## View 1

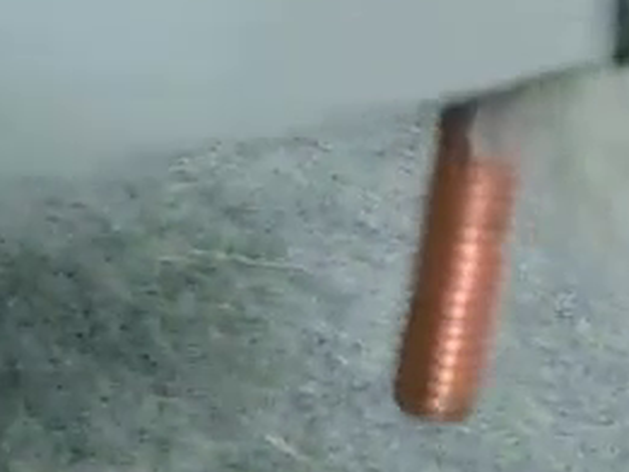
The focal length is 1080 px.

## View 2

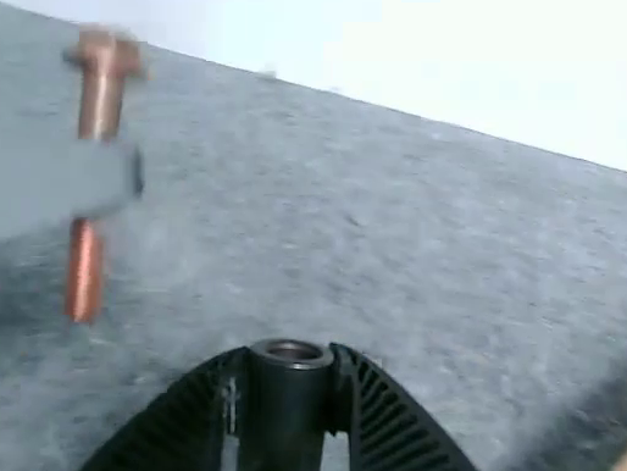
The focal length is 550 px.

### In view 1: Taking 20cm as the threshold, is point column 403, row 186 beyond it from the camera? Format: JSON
{"answer": true}

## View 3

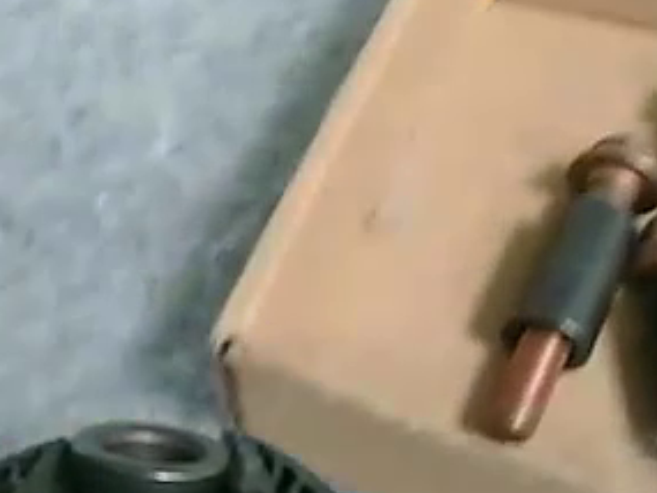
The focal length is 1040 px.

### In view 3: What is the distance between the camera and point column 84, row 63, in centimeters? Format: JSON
{"answer_cm": 28.1}

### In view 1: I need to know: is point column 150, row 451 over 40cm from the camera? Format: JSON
{"answer": false}

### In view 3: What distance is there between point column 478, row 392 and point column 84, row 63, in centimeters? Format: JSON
{"answer_cm": 14.4}

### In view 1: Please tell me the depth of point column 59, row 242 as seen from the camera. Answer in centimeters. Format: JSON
{"answer_cm": 30.8}

